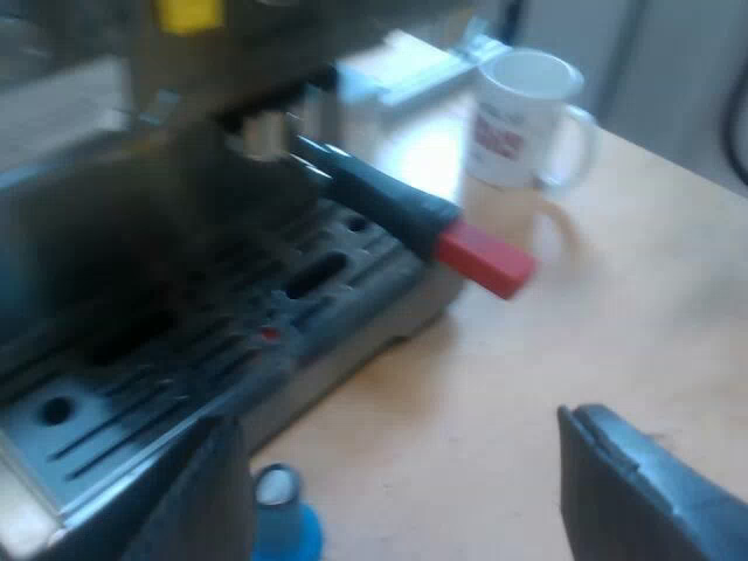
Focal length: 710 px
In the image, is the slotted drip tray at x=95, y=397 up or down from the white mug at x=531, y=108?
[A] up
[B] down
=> [B] down
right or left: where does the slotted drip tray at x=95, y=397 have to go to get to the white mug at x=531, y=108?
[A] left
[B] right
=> [B] right
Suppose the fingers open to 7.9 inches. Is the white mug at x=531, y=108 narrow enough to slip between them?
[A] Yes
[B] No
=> [A] Yes
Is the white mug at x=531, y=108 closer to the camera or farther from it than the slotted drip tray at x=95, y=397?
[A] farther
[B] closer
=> [A] farther
